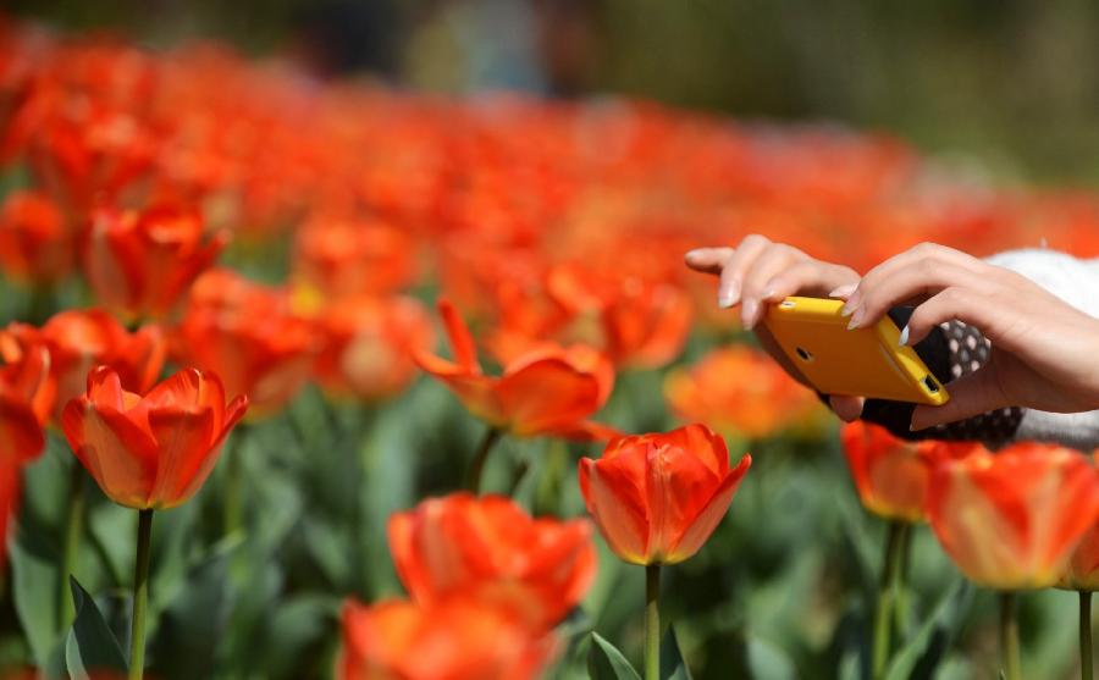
longest side of the yellow smartphone (mm) = 103
the orange tulip seen at (438, 641) major axis length (mm) = 84
farther of the orange tulip seen at (438, 641) and the yellow smartphone = yellow smartphone
